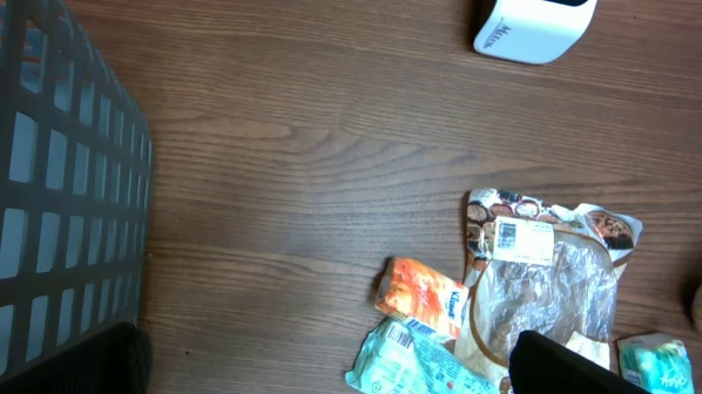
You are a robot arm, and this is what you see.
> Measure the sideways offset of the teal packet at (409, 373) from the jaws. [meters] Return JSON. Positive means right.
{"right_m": 0.072}
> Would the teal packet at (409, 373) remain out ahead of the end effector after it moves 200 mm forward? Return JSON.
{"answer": false}
